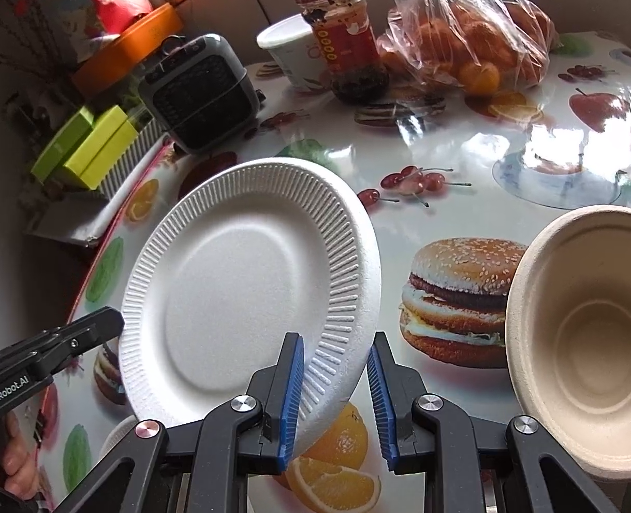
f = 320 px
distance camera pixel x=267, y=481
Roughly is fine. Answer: ~15 centimeters
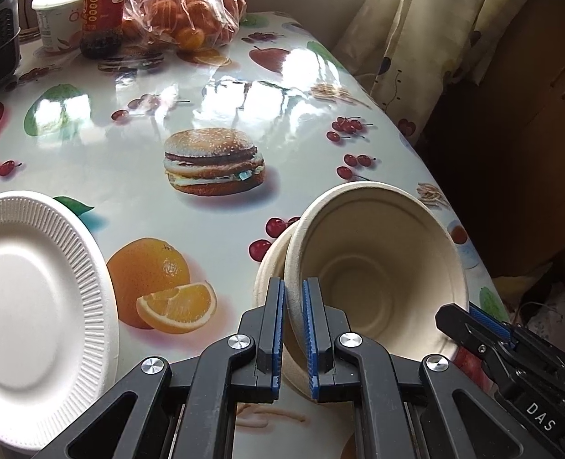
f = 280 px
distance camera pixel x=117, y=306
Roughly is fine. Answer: ~16 centimeters
